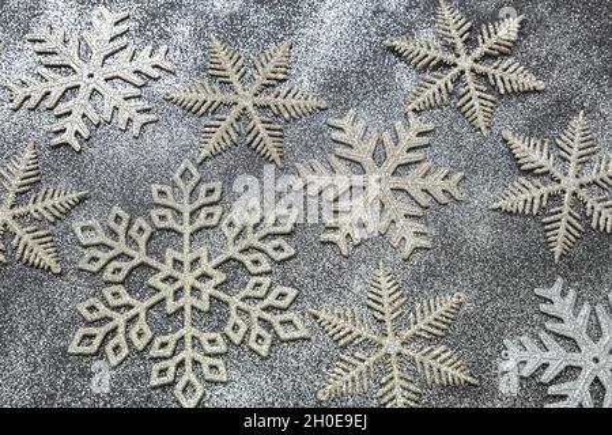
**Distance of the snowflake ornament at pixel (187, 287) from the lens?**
0.782 m

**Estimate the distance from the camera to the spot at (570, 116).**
0.822 m

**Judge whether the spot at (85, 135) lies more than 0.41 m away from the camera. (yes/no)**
yes

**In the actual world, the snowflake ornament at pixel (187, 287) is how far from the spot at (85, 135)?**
0.119 m

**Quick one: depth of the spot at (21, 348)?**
0.773 m

